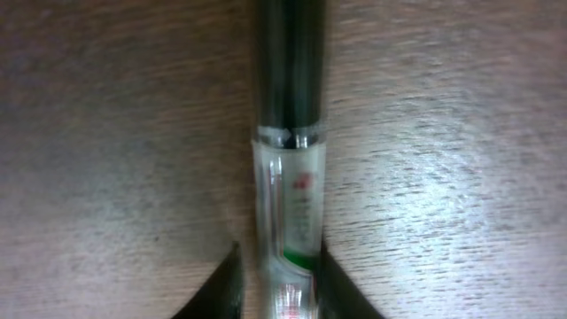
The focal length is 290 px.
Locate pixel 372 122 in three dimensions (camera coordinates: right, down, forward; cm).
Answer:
(2.3, -0.9, 7.1)

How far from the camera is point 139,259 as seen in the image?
0.098 metres

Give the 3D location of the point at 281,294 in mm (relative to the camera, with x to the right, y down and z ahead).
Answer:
(0, 39, 83)

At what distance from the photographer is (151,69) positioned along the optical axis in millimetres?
66

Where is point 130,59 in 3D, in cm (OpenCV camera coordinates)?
(-3.4, -2.3, 6.5)

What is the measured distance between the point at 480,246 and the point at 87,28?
0.124m

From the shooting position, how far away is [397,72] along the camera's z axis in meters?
0.065

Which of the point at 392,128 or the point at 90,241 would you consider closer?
the point at 392,128

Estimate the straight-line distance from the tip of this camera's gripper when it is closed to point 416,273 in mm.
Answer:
47

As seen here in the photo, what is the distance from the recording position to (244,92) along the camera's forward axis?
6.8 centimetres

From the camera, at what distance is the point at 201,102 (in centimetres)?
7.0

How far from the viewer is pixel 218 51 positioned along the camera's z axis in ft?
0.210

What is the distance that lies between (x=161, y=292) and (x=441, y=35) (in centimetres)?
11.9

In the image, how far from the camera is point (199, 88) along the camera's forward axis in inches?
2.68

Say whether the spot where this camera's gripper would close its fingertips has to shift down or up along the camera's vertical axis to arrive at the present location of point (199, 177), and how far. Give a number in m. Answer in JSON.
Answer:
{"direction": "up", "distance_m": 0.030}

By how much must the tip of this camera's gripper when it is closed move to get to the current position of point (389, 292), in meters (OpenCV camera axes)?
(0.039, 0.014, 0.009)

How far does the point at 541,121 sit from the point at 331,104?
0.171 feet

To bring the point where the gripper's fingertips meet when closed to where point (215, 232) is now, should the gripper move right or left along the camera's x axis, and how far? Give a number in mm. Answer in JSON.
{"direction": "left", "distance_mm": 20}

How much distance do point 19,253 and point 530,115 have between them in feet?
0.524

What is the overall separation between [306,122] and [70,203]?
0.250 feet

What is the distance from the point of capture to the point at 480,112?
0.228 feet

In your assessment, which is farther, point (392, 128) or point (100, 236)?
point (100, 236)

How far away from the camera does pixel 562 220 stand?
0.085 m

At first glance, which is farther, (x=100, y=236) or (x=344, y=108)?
(x=100, y=236)

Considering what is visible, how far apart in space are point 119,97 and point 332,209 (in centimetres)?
6.4
